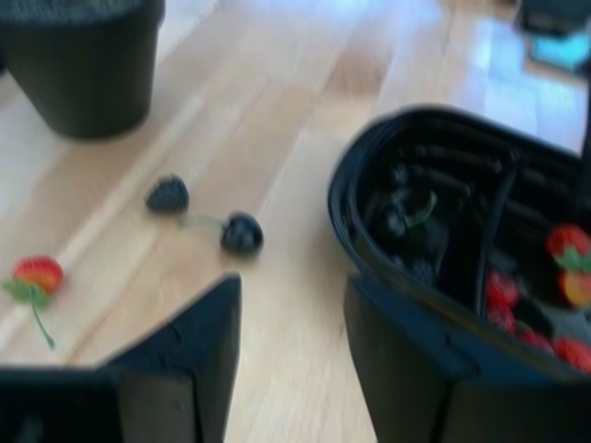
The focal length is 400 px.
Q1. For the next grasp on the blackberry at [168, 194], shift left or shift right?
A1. It's left for the blackberry at [168, 194].

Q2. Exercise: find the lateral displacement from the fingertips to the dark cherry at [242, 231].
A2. Roughly 1.6 cm to the left.

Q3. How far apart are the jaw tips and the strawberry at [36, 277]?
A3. approx 15.6 cm

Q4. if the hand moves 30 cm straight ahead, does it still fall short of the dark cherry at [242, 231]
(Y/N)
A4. N.

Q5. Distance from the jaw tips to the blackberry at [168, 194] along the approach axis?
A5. 14.3 cm.

